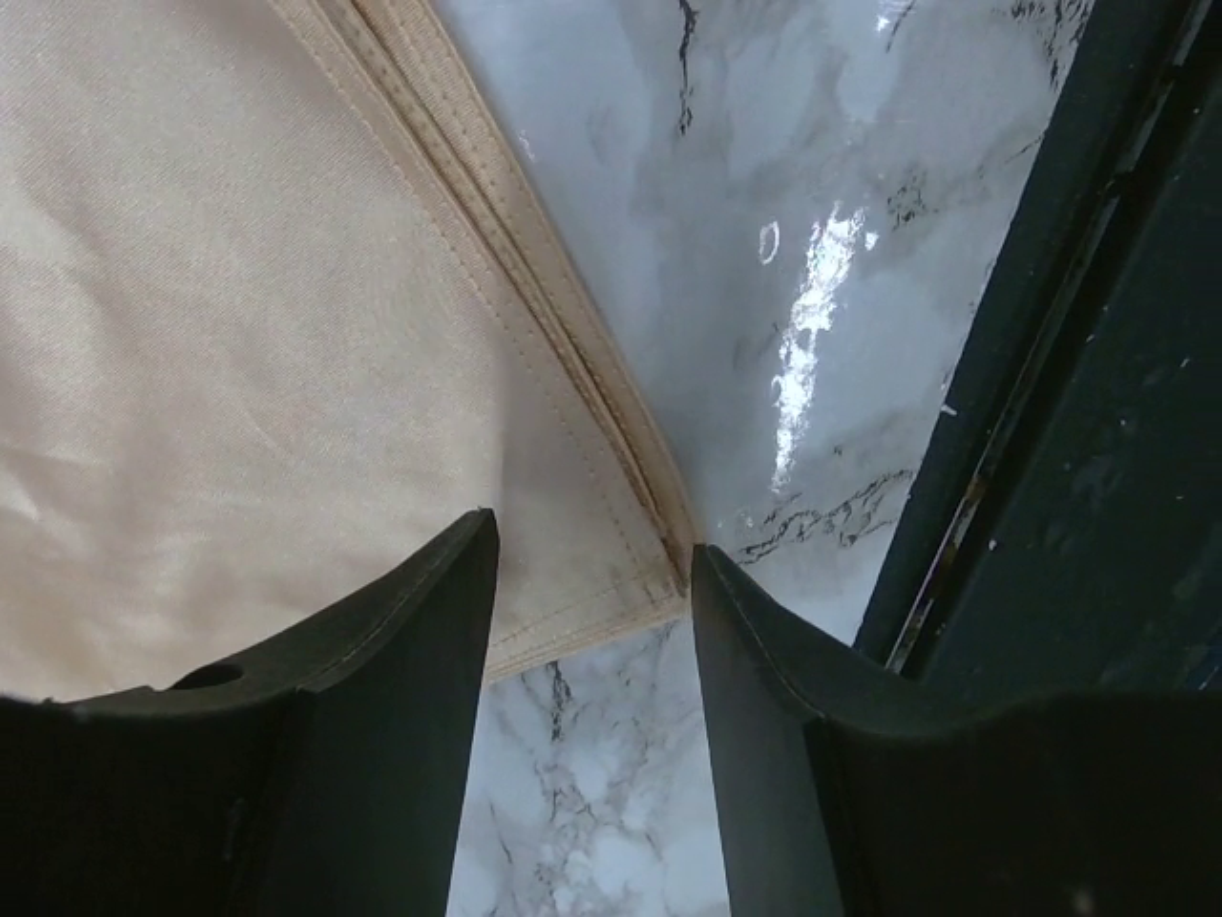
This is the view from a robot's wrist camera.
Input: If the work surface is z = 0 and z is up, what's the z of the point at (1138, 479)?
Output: 0 mm
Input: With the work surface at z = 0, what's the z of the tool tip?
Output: 19 mm
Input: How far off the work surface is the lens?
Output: 142 mm
